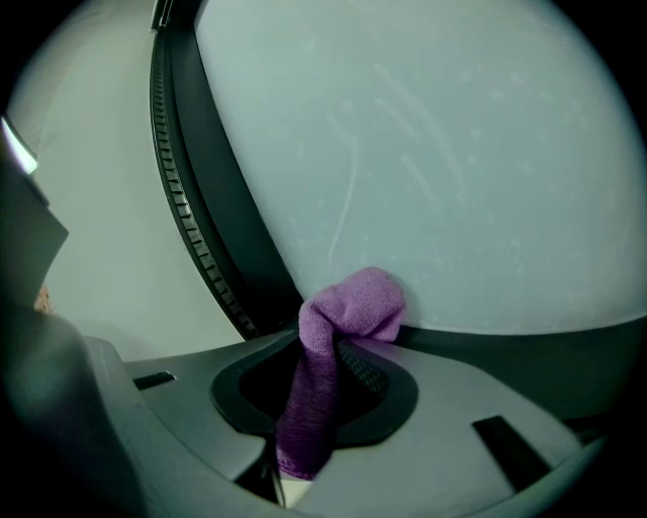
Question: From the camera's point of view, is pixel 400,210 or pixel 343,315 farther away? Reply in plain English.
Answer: Pixel 343,315 is deeper.

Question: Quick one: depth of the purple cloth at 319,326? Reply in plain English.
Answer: Roughly 94mm.

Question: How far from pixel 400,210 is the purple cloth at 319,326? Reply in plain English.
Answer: Around 83mm, point to point.

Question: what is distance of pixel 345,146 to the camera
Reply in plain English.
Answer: Approximately 69mm.

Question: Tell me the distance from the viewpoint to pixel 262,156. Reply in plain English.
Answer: I'd estimate 118mm.

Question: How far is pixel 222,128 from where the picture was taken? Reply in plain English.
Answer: It's roughly 146mm from the lens.

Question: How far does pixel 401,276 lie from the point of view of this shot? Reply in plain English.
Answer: Approximately 86mm.

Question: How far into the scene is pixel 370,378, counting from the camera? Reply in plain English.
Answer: Pixel 370,378 sits about 63mm away.

